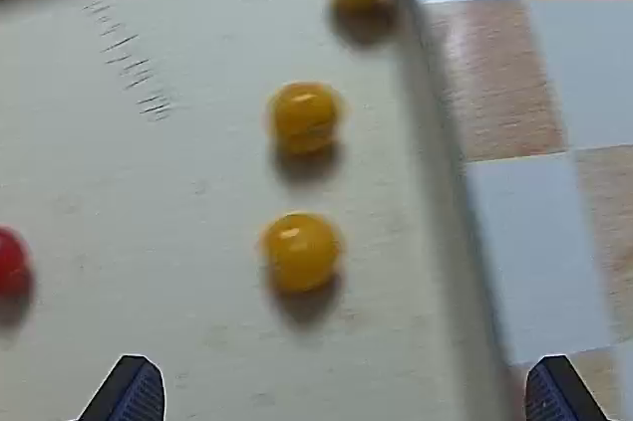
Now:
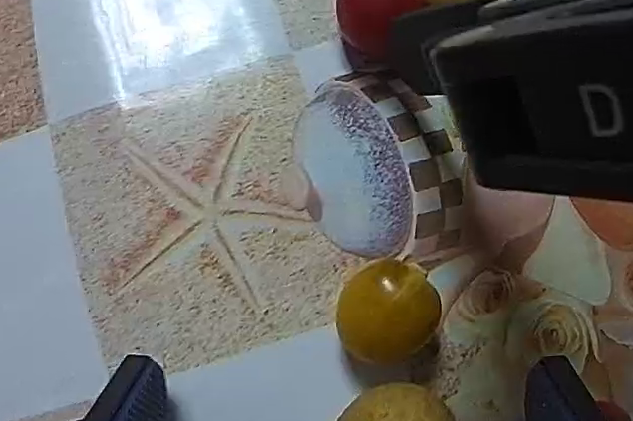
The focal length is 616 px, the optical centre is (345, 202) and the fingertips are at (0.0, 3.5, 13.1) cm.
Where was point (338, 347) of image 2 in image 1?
out of view
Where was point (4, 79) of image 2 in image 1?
[529, 108]
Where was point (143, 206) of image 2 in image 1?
out of view
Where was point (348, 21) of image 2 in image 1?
out of view
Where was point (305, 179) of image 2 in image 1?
out of view
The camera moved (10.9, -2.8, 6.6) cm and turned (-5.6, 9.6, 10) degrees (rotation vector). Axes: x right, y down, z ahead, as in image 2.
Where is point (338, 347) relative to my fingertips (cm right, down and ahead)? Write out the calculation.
Match in image 1: out of view, so can't triangulate
Depth ≈ 13.3 cm
Right of the camera = (x - centre x) · depth / focal length = (338 - 345) · 13.3 / 616 = -0.2 cm
Down from the camera = (y - centre y) · depth / focal length = (347 - 202) · 13.3 / 616 = 3.1 cm
From the fingertips = (right, down, depth) - fingertips = (-0.2, 3.1, 13.3) - (0.0, 3.5, 13.1) = (-0.2, -0.4, 0.2) cm
Would closing now pinch that exact spot? yes
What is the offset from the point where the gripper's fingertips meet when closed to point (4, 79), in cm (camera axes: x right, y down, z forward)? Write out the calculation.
Match in image 1: (529, 108)
Lens distortion: too large to triangulate
Depth ≈ 14.0 cm
Right of the camera ≈ -8.8 cm
Down from the camera ≈ -3.2 cm
From the fingertips = (right, down, depth) - fingertips = (-8.8, -3.2, 14.0) - (0.0, 3.5, 13.1) = (-8.8, -6.7, 0.9) cm
Would closing now pinch that exact spot? no
